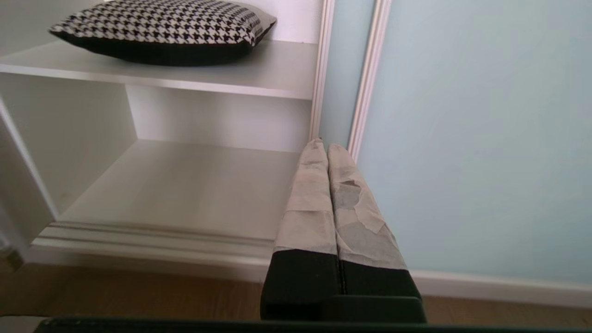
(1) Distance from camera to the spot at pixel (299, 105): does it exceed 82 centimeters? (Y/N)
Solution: Y
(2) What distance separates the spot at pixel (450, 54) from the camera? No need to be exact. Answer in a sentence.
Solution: From the lens, the spot at pixel (450, 54) is about 50 centimeters away.
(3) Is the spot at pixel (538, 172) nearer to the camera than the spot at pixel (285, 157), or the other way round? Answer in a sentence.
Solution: Weighing the spot at pixel (285, 157) against the spot at pixel (538, 172) for camera distance, the nearer is the spot at pixel (538, 172).
